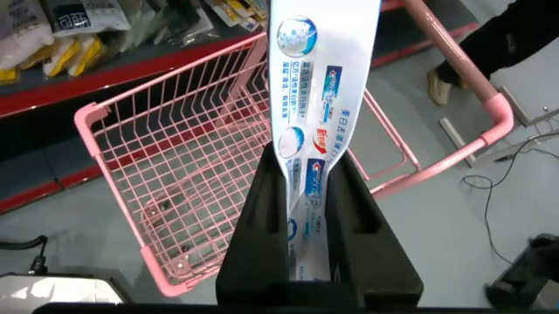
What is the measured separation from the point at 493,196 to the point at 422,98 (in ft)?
2.192

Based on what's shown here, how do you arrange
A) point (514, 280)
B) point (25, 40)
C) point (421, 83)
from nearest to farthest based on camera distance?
point (25, 40) → point (514, 280) → point (421, 83)

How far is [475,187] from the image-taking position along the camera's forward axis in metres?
1.549

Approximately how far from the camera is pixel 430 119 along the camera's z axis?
65.47 inches

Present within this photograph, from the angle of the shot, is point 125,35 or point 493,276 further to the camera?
point 493,276

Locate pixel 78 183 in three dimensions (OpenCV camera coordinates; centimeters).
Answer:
(-71.4, 8.8, 103.6)

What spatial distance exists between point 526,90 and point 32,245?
9.570ft

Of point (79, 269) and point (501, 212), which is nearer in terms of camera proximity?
point (79, 269)

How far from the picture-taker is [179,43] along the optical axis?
0.794 meters

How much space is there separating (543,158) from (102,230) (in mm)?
2451

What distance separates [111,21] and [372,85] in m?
1.320

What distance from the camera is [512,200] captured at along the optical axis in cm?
161.4

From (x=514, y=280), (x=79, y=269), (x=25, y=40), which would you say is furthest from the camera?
(x=514, y=280)

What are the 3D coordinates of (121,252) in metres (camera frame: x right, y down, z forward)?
(-0.563, 0.341, 1.050)

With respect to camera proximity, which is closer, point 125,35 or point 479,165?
point 125,35

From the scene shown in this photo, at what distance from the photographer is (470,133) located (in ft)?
5.646

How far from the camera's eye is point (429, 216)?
140.5 centimetres

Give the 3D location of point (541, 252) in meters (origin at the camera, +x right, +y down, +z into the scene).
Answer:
(1.335, 0.468, 1.435)

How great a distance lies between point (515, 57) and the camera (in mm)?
1481

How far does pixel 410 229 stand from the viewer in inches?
53.30

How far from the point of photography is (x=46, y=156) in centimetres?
97.0

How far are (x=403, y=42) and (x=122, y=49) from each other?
1510mm

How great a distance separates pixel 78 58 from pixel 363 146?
1.242 m
